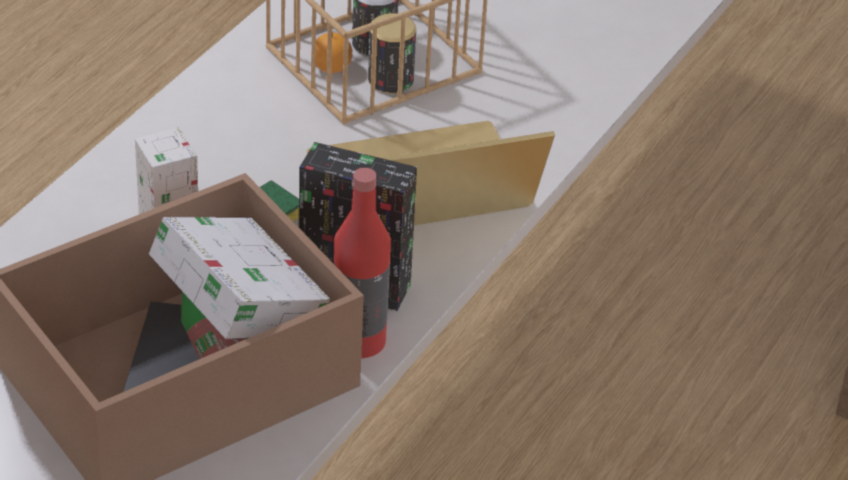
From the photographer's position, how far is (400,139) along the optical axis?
3.454 meters

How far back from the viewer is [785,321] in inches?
168.21

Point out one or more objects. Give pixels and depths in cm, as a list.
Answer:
- box (234, 274): 292.5 cm

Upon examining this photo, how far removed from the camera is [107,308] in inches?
122.38

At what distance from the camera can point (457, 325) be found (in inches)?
166.29

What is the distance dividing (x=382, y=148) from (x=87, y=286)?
585 millimetres

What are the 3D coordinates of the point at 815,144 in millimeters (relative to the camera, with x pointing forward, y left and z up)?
(4689, -825, 201)

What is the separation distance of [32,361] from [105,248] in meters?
0.206

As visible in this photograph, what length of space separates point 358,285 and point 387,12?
708 mm

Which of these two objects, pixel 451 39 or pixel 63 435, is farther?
pixel 451 39

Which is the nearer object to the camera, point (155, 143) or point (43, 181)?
point (155, 143)

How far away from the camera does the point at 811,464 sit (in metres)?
3.992

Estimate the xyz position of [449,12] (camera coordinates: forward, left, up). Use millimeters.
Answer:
(3623, -42, 371)

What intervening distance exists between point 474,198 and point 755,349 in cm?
110.0

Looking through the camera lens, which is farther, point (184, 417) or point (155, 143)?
point (155, 143)

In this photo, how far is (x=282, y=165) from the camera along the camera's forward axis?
3412mm

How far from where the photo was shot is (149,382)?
2.810 m

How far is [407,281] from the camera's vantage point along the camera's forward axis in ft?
10.474
